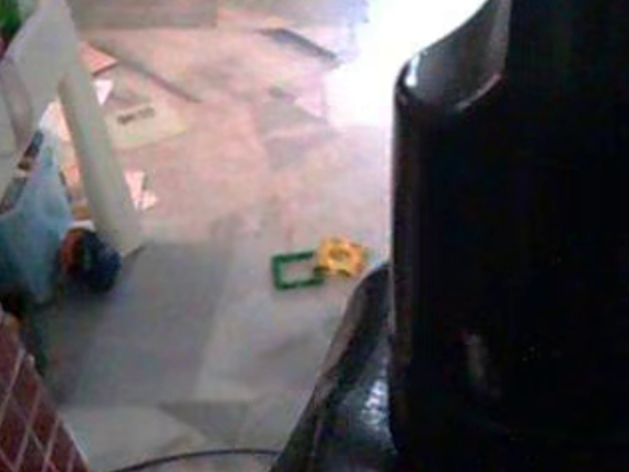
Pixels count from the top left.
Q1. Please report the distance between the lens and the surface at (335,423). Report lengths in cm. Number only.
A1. 6.5

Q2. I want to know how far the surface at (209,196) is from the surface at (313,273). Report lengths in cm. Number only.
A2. 25.2

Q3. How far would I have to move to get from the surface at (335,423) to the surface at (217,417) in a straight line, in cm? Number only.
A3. 98.9

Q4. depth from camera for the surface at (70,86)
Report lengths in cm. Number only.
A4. 111.2

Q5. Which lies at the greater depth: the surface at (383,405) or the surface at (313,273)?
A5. surface at (313,273)

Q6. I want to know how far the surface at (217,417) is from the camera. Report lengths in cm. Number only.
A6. 102.4

